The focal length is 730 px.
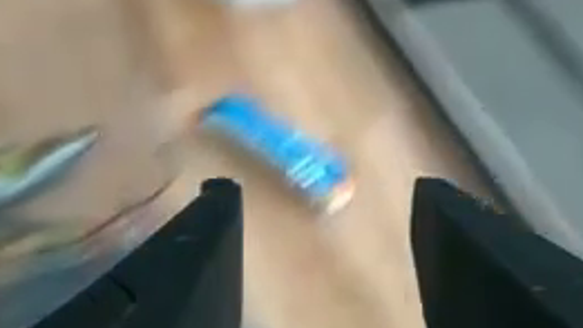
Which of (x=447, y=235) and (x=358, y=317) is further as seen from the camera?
(x=358, y=317)

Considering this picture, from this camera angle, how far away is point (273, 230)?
1.724 ft

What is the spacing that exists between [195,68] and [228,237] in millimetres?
533

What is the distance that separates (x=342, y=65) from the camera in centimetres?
63.6

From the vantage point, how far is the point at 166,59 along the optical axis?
60.9 centimetres

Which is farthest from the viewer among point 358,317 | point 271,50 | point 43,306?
point 271,50

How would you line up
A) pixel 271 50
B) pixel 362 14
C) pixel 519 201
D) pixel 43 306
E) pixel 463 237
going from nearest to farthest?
pixel 463 237
pixel 43 306
pixel 519 201
pixel 271 50
pixel 362 14

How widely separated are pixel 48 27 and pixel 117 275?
58.1cm

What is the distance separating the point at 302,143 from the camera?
1.814 ft

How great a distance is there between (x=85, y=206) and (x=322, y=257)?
16.9 cm

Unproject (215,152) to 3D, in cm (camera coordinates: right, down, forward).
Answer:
(-5.8, -0.9, 55.9)

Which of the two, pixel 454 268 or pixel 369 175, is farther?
pixel 369 175

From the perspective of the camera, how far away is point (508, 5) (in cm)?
208.4

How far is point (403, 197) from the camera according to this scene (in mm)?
561

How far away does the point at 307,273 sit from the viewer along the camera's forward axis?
51.0cm

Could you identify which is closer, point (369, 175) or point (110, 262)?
point (110, 262)

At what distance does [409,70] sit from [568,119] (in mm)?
1342

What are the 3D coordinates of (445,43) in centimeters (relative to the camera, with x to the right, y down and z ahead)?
(41.3, -32.5, 194.5)

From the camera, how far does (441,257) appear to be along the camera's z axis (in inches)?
3.73

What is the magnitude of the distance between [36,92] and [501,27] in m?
1.689

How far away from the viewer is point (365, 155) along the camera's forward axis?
0.581 meters

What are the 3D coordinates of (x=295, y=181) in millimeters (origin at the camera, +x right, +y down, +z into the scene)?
(3, 12, 544)

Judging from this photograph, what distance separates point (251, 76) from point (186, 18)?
0.087 m
